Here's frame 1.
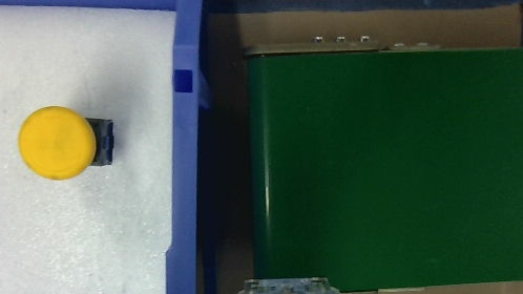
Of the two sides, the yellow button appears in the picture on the left.
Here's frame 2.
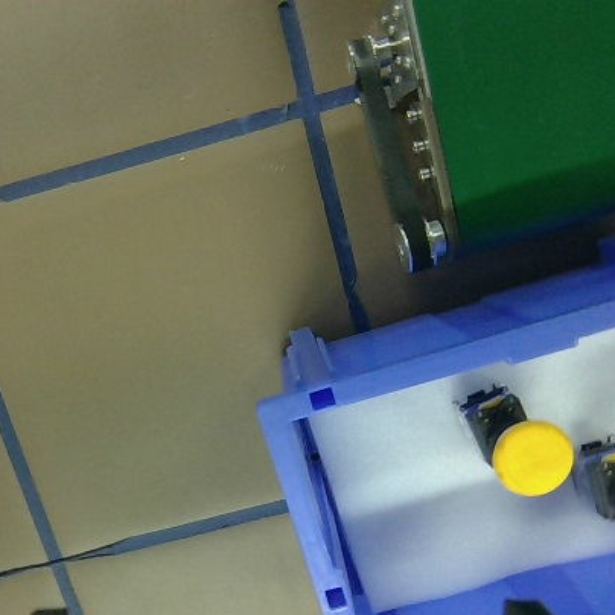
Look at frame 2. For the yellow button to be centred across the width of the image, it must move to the left.
